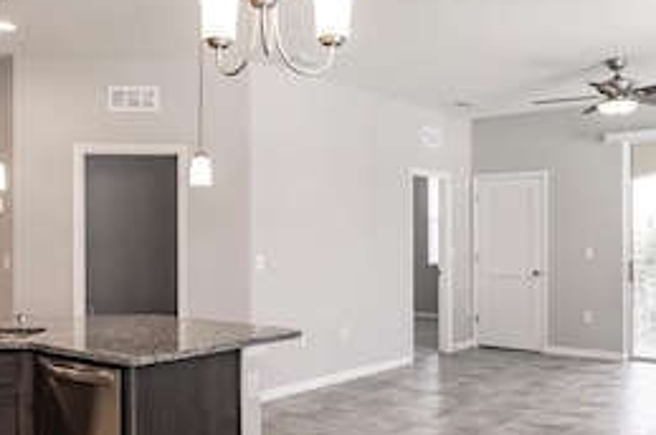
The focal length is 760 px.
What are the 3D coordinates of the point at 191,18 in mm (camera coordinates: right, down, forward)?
(-883, -1276, 4913)

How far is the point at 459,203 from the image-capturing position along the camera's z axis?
893cm

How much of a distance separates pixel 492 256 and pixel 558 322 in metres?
1.07

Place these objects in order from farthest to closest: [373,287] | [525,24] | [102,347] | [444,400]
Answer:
[373,287], [444,400], [525,24], [102,347]

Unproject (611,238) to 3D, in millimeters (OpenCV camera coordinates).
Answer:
(3027, 241, 8121)

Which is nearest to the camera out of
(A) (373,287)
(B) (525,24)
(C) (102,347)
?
(C) (102,347)

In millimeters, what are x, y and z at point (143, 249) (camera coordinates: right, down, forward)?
(-1961, 346, 7988)

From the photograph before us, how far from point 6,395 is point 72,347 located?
0.50 metres

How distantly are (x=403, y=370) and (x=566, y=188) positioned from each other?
9.16ft

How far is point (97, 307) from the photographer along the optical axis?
7887 mm

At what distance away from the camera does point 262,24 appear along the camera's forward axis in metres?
2.10

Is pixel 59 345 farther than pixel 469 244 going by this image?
No

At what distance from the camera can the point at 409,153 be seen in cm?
796

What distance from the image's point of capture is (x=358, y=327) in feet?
23.4

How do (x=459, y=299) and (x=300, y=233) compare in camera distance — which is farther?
(x=459, y=299)

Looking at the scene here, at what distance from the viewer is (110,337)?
135 inches

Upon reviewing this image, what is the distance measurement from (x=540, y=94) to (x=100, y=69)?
13.9 feet

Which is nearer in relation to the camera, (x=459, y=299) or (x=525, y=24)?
(x=525, y=24)

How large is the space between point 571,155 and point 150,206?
4613 millimetres

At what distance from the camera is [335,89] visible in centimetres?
692

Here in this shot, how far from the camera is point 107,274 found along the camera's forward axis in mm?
7869

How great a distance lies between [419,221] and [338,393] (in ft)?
19.0

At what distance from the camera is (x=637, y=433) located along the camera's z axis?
5156mm
